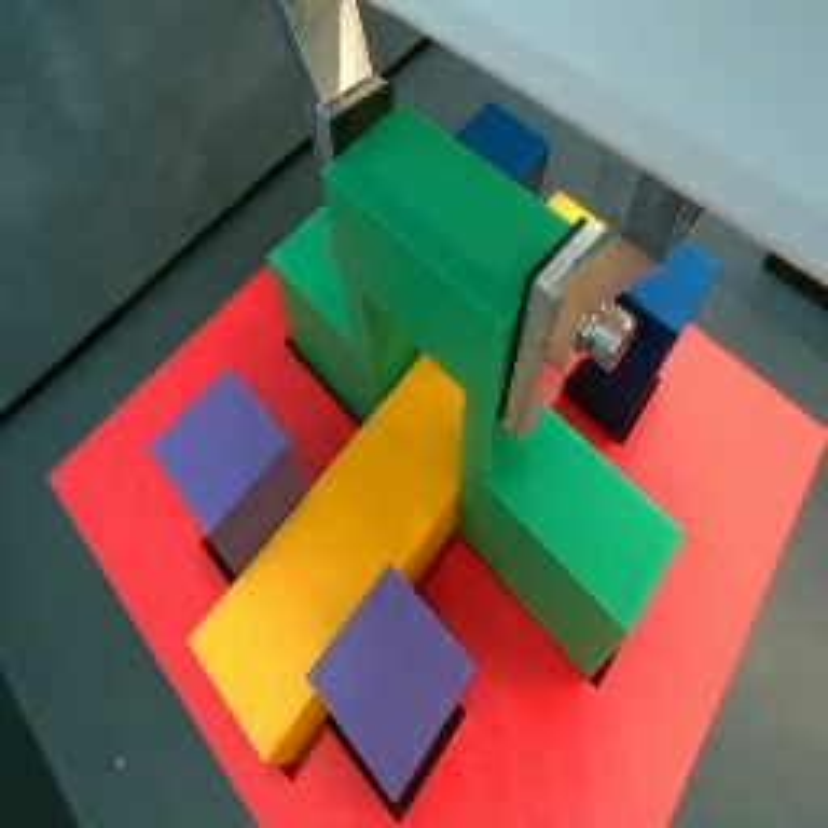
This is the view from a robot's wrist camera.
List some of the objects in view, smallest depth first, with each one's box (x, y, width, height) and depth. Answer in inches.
1. purple block: [307, 566, 165, 236], 4.8 in
2. purple block: [149, 369, 155, 207], 5.7 in
3. blue block: [563, 239, 155, 204], 6.5 in
4. yellow rectangular block: [191, 356, 272, 407], 6.7 in
5. blue block: [456, 104, 94, 90], 7.8 in
6. red square board: [52, 272, 773, 556], 8.1 in
7. yellow rectangular block: [547, 191, 58, 39], 8.7 in

